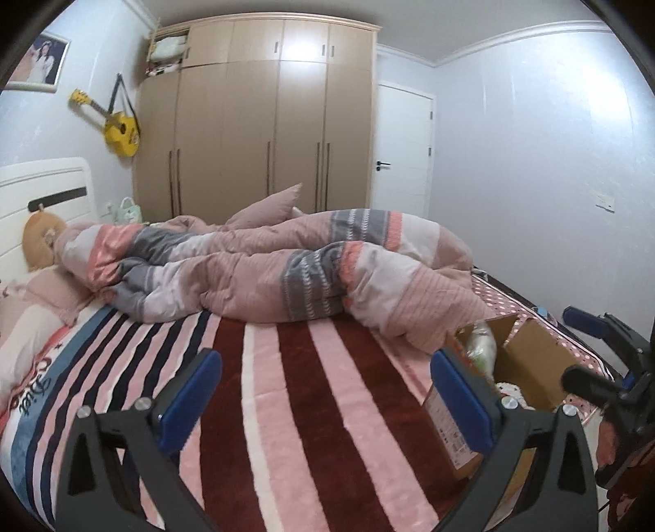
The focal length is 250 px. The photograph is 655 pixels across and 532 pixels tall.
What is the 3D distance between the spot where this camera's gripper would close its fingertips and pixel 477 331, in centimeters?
23.6

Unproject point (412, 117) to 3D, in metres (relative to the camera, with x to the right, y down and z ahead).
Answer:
(1.025, -1.910, 2.444)

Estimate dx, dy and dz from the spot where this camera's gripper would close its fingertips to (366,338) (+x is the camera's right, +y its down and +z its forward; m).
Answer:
(0.089, 0.102, 0.417)

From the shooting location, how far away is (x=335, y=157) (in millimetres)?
1979

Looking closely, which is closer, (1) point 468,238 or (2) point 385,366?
(2) point 385,366

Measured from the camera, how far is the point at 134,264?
0.593 meters

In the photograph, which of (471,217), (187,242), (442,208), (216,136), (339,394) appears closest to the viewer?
(339,394)

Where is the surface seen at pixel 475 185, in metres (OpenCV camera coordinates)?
(1.523, -0.935, 2.120)

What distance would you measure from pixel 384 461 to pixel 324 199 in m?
2.062

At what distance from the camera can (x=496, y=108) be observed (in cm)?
154.5

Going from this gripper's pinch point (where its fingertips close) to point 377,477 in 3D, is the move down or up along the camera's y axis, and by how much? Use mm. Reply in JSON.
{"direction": "down", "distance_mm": 234}

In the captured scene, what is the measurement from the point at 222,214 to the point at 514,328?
2.098 meters

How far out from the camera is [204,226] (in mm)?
876

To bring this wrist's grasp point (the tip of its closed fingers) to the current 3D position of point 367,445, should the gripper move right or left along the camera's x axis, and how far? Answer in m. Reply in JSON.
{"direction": "right", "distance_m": 0.060}

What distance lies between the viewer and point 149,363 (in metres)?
0.420

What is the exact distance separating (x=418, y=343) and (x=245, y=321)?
41.2cm

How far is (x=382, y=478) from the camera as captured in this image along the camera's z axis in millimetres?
251

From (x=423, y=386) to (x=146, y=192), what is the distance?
2350 mm

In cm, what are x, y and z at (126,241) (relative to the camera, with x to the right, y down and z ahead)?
(-63.3, -11.3, 60.3)

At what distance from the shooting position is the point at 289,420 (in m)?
0.343

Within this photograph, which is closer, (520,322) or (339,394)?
(339,394)

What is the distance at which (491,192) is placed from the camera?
192.2cm

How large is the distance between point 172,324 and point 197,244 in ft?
0.849

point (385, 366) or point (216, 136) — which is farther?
point (216, 136)

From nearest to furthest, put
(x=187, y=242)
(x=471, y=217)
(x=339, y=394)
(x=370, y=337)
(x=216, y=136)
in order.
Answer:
(x=339, y=394)
(x=370, y=337)
(x=187, y=242)
(x=216, y=136)
(x=471, y=217)

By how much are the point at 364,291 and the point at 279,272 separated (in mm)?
195

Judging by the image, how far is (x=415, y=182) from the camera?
2807 millimetres
